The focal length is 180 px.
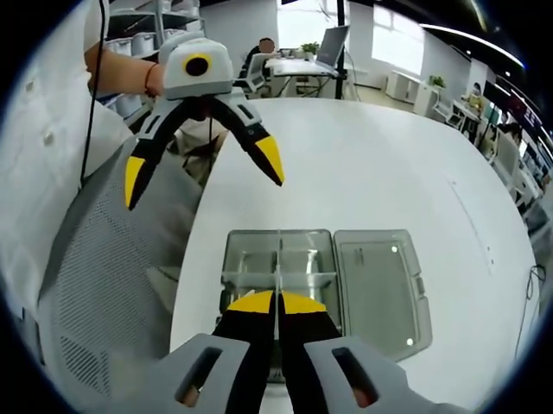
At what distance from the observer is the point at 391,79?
2825 millimetres

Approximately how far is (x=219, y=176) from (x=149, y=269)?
0.215 metres

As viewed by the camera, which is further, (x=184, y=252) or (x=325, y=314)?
(x=184, y=252)

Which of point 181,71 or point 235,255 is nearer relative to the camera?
point 181,71

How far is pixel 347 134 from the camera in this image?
0.425 meters

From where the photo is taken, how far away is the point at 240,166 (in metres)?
0.353

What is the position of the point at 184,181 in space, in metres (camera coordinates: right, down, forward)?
(-0.161, -0.051, 0.286)

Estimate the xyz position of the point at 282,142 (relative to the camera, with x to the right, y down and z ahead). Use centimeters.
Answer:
(1.1, -15.8, 40.2)

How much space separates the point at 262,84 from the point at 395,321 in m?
2.738

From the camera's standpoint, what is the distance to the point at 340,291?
0.160 m

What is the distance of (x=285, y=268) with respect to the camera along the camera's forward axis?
0.721ft

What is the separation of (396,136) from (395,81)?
4.277 meters

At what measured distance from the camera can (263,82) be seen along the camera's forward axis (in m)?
2.128

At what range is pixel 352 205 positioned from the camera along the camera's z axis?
0.915ft

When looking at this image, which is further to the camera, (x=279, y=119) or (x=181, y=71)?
(x=279, y=119)

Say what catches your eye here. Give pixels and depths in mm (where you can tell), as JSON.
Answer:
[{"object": "white table", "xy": [371, 147], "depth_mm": 388}, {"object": "clear divider", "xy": [277, 254]}, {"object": "open plastic box", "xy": [232, 268]}]

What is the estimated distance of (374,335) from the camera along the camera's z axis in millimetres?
139

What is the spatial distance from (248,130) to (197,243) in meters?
0.176
